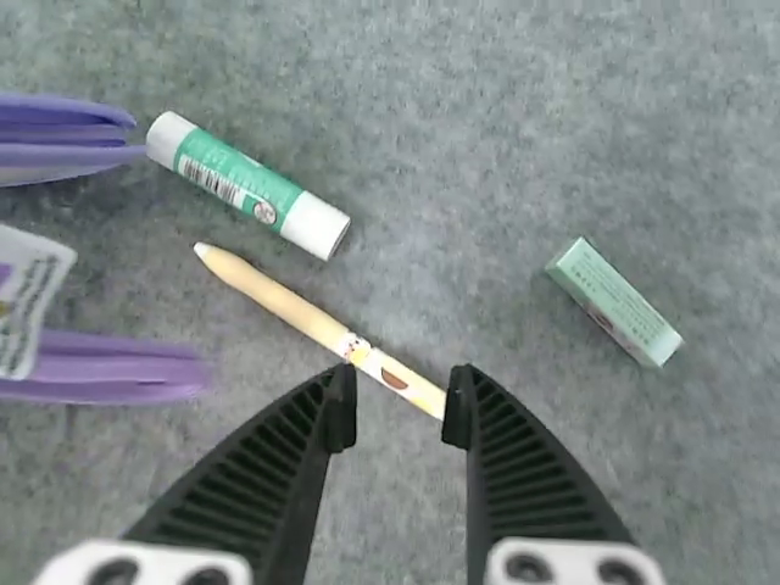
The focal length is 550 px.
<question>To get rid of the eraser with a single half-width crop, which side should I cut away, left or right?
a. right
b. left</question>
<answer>a</answer>
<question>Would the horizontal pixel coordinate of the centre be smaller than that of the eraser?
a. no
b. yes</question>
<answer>b</answer>
